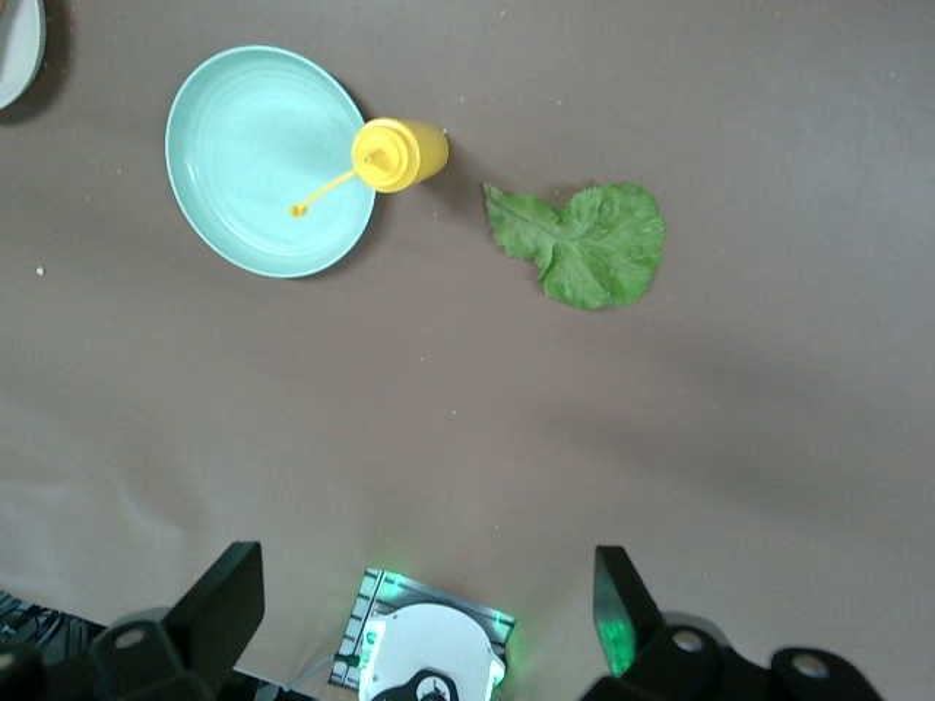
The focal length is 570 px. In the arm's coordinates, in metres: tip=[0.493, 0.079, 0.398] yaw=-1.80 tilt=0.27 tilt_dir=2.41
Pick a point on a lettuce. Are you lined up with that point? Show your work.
Lettuce: at (585, 241)
Where the gripper would land: (510, 271)
Gap right in the picture ≈ 0.067 m
Gap up in the picture ≈ 0.030 m
Picture right, in the arm's axes = (cos(yaw), sin(yaw)) = (cos(-1.80), sin(-1.80)) = (-0.227, -0.974)
Picture up, in the arm's axes = (-sin(yaw), cos(yaw)) = (0.974, -0.227)
Move = gap right × picture right + gap up × picture up = 0.067 × (-0.227, -0.974) + 0.030 × (0.974, -0.227) = (0.014, -0.072) m
New position = tip + move = (0.493, 0.079) + (0.014, -0.072) = (0.507, 0.007) m
Distance to move = √(0.014² + (-0.072)²) = 0.073 m
Lined up (within 0.02 m)? 0.073 ≥ 0.02, so no
